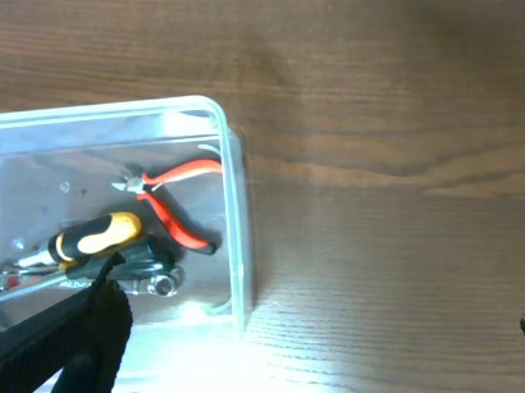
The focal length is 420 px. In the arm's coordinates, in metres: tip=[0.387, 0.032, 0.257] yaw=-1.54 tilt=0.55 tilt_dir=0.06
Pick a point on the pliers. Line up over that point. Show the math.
Pliers: at (144, 183)
Going straight down, the gripper lands at: (331, 239)
Gap right in the image ≈ -0.166 m
Gap up in the image ≈ 0.046 m
Image right, in the arm's axes = (cos(yaw), sin(yaw)) = (cos(-1.54), sin(-1.54)) = (0.031, -1.000)
Image up, in the arm's axes = (-sin(yaw), cos(yaw)) = (1.000, 0.031)
Move = gap right × image right + gap up × image up = -0.166 × (0.031, -1.000) + 0.046 × (1.000, 0.031) = (0.041, 0.167) m
Goal = tip + move = (0.387, 0.032) + (0.041, 0.167) = (0.428, 0.199) m
Length of the move = √(0.041² + 0.167²) = 0.172 m
Lined up before the move (within 0.02 m)? 0.172 ≥ 0.02, so no
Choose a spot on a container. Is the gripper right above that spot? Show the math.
Container: at (22, 169)
Going straight down, the gripper lands at: (331, 239)
Gap right in the image ≈ -0.280 m
Gap up in the image ≈ 0.058 m
Image right, in the arm's axes = (cos(yaw), sin(yaw)) = (cos(-1.54), sin(-1.54)) = (0.031, -1.000)
Image up, in the arm's axes = (-sin(yaw), cos(yaw)) = (1.000, 0.031)
Move = gap right × image right + gap up × image up = -0.280 × (0.031, -1.000) + 0.058 × (1.000, 0.031) = (0.049, 0.282) m
Goal = tip + move = (0.387, 0.032) + (0.049, 0.282) = (0.436, 0.314) m
Length of the move = √(0.049² + 0.282²) = 0.286 m
Lined up (within 0.02 m)? 0.286 ≥ 0.02, so no
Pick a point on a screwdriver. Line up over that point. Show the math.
Screwdriver: at (113, 228)
Going straight down, the gripper lands at: (331, 239)
Gap right in the image ≈ -0.172 m
Gap up in the image ≈ 0.008 m
Image right, in the arm's axes = (cos(yaw), sin(yaw)) = (cos(-1.54), sin(-1.54)) = (0.031, -1.000)
Image up, in the arm's axes = (-sin(yaw), cos(yaw)) = (1.000, 0.031)
Move = gap right × image right + gap up × image up = -0.172 × (0.031, -1.000) + 0.008 × (1.000, 0.031) = (0.003, 0.172) m
Goal = tip + move = (0.387, 0.032) + (0.003, 0.172) = (0.390, 0.204) m
Length of the move = √(0.003² + 0.172²) = 0.172 m
Lined up before the move (within 0.02 m)? 0.172 ≥ 0.02, so no
